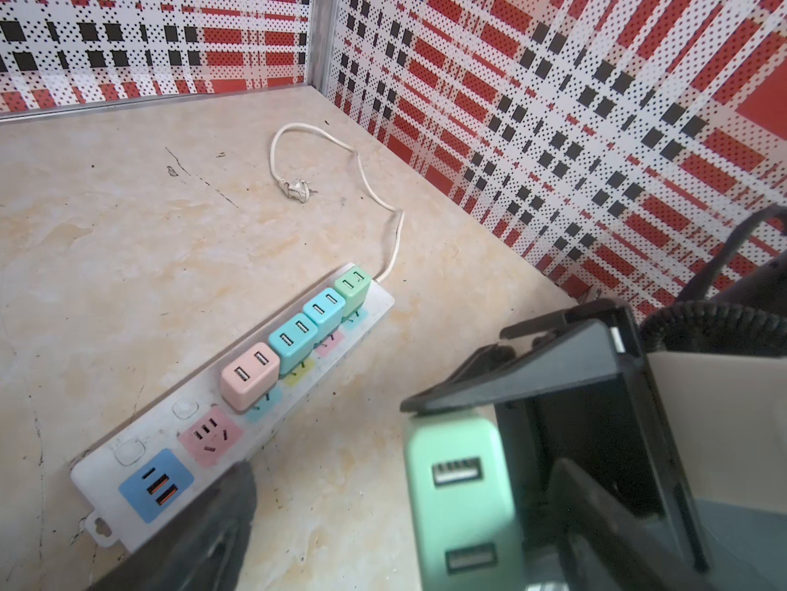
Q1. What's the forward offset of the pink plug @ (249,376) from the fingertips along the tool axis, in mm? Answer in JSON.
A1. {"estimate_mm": 140}

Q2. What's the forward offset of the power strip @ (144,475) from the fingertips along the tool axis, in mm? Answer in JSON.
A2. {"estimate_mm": 95}

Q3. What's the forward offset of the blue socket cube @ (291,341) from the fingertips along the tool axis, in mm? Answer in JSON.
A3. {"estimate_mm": 175}

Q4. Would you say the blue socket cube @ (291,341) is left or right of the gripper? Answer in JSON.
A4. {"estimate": "left"}

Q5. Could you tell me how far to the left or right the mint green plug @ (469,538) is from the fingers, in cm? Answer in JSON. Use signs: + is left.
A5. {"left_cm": -1.9}

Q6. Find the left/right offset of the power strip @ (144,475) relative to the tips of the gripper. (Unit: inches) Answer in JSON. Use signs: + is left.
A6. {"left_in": 7.3}

